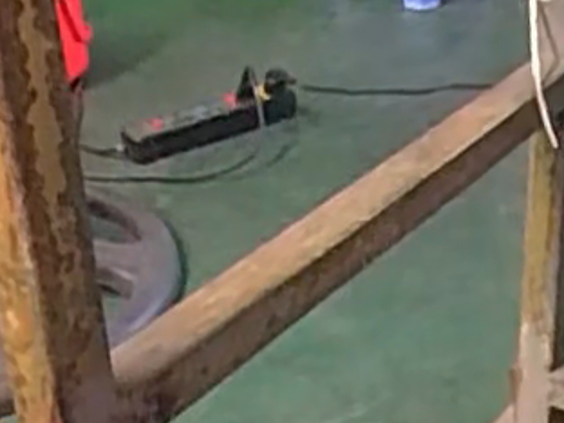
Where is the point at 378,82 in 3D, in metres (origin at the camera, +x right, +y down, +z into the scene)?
(0.142, -0.189, 1.731)

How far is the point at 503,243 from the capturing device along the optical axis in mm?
1462

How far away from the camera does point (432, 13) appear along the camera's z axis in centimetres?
201.5

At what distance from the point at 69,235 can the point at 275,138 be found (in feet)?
3.980

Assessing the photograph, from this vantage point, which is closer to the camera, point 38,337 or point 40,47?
point 40,47

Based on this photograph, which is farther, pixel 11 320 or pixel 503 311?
pixel 503 311

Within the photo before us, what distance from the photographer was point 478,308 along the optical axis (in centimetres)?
130.5

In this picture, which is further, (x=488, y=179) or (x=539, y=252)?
(x=488, y=179)

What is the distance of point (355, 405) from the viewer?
1.141m

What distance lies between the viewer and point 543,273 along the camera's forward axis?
88.4 cm

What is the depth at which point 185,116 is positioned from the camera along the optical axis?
5.523ft

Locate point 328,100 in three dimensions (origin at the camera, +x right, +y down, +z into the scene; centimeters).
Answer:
(6.6, -15.8, 168.2)

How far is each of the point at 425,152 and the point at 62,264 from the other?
302 millimetres

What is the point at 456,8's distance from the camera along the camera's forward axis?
200.4 cm

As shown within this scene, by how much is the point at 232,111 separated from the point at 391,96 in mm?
225

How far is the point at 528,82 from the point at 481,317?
57.0cm

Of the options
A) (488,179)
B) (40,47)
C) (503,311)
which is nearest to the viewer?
(40,47)

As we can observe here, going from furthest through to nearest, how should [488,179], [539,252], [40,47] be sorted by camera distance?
[488,179] > [539,252] > [40,47]

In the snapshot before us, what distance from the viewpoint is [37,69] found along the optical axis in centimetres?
40.0

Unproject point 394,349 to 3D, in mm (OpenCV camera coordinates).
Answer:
(119, 145, 1237)

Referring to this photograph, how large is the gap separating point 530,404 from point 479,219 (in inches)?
22.75

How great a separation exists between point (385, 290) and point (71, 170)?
1014mm

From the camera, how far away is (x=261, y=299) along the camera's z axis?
0.562m
